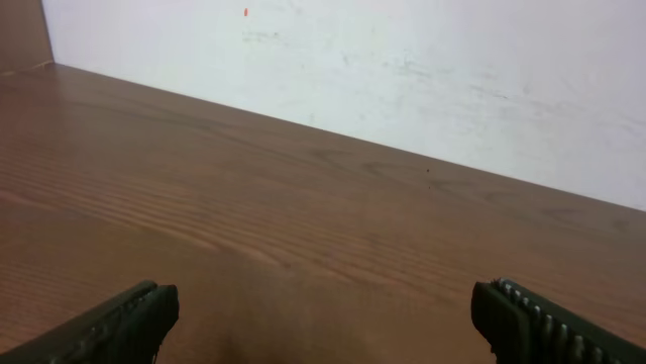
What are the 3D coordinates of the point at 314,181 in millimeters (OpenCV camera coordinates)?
(-16, -2, 457)

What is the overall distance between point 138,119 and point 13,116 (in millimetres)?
146

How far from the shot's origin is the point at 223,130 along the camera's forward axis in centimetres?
52.7

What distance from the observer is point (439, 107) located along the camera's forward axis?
575mm

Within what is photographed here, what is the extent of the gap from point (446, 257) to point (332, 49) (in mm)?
372

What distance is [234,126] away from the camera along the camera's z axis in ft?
1.794

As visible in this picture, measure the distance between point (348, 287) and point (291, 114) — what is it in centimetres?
38.3

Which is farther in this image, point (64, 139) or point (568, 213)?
point (568, 213)

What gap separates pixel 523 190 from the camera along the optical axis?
57.8 centimetres

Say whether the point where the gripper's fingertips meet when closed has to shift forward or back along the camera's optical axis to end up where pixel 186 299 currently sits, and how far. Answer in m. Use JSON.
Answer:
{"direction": "forward", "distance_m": 0.169}

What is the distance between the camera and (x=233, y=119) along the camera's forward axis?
56.9cm

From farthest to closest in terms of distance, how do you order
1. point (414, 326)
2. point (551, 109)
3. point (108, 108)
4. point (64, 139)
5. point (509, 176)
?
point (509, 176) > point (551, 109) > point (108, 108) > point (64, 139) > point (414, 326)

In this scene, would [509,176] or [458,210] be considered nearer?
[458,210]

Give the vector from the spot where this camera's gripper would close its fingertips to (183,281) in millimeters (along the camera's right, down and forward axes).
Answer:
(-121, 50, 183)

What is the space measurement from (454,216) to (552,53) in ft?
1.042

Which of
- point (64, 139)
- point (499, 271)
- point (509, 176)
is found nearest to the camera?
point (499, 271)

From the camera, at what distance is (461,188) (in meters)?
0.531

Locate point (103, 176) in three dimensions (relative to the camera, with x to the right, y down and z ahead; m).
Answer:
(-0.253, -0.007, 0.370)

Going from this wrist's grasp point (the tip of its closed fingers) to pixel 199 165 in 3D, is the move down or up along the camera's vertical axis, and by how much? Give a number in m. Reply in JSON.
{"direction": "up", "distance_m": 0.056}

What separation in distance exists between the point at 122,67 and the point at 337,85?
15.54 inches

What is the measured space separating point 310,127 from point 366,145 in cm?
10.9

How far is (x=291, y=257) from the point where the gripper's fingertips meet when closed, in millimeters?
238

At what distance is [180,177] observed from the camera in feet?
1.310

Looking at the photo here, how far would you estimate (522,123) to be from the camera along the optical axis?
0.575 meters

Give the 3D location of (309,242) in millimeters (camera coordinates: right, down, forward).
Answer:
(-18, 64, 352)

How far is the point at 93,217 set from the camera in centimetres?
31.5

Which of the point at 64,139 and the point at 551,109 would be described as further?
the point at 551,109
